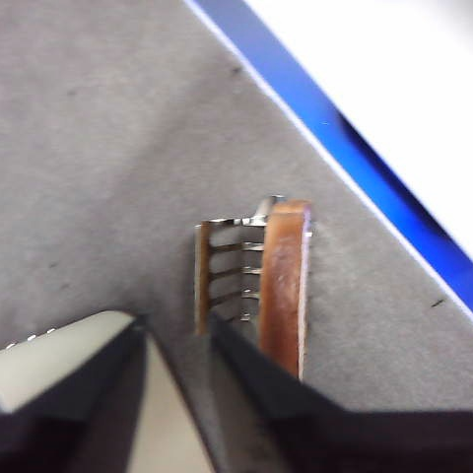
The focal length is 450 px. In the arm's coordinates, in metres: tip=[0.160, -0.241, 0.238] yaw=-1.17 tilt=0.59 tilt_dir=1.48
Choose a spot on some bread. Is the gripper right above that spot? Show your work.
Bread: at (286, 286)
Spot straight below the gripper: (278, 288)
Error right in the picture ≈ 0.004 m
Error up in the picture ≈ 0.001 m
Picture right, in the arm's axes = (cos(yaw), sin(yaw)) = (cos(-1.17), sin(-1.17)) = (0.390, -0.921)
Picture up, in the arm's axes = (-sin(yaw), cos(yaw)) = (0.921, 0.390)
Move = error right × picture right + error up × picture up = 0.004 × (0.390, -0.921) + 0.001 × (0.921, 0.390) = (0.002, -0.003) m
Goal = tip + move = (0.160, -0.241) + (0.002, -0.003) = (0.162, -0.244) m
Length of the move = √(0.002² + (-0.003)²) = 0.004 m
Lined up (within 0.02 m)? 0.004 < 0.02, so yes
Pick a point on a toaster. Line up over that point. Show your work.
Toaster: at (41, 364)
Spot straight below the gripper: (278, 288)
Error right in the picture ≈ -0.148 m
Error up in the picture ≈ -0.061 m
Picture right, in the arm's axes = (cos(yaw), sin(yaw)) = (cos(-1.17), sin(-1.17)) = (0.390, -0.921)
Picture up, in the arm's axes = (-sin(yaw), cos(yaw)) = (0.921, 0.390)
Move = error right × picture right + error up × picture up = -0.148 × (0.390, -0.921) + (-0.061) × (0.921, 0.390) = (-0.114, 0.113) m
Goal = tip + move = (0.160, -0.241) + (-0.114, 0.113) = (0.046, -0.128) m
Length of the move = √((-0.114)² + 0.113²) = 0.161 m
Lined up already (within 0.02 m)? 0.161 ≥ 0.02, so no
